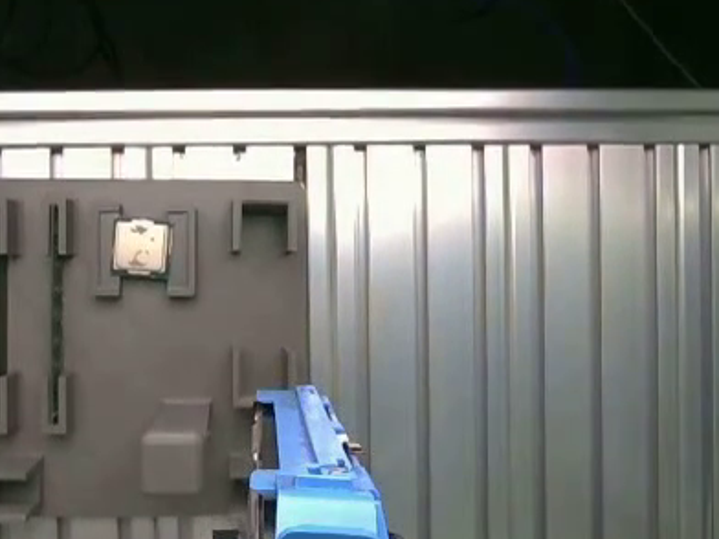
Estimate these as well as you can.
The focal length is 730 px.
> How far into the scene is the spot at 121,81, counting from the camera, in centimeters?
125
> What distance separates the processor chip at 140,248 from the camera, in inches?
17
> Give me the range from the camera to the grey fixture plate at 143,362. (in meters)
0.45
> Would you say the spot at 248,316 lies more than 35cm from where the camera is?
yes
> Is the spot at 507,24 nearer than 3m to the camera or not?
yes
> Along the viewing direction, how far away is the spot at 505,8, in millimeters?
1371
